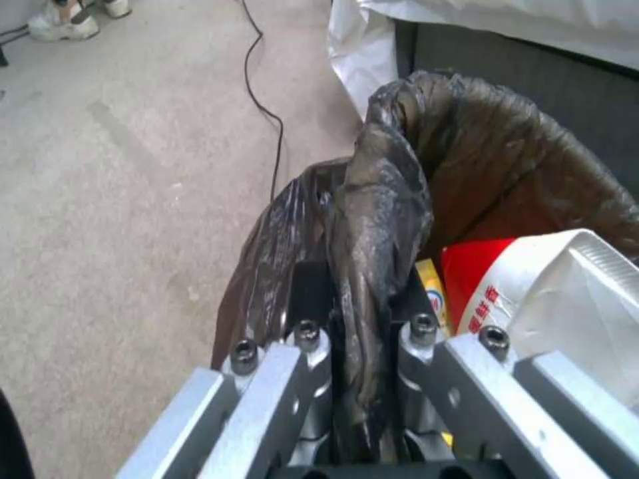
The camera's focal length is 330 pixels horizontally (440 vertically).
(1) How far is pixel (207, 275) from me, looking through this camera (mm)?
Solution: 658 mm.
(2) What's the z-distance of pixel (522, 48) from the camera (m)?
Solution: 0.678 m.
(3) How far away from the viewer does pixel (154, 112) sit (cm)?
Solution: 98.7 cm.
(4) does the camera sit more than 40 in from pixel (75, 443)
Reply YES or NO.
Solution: NO.
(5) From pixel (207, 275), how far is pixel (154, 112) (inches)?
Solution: 21.9 in.
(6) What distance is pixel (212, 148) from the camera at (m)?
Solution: 0.875 m.
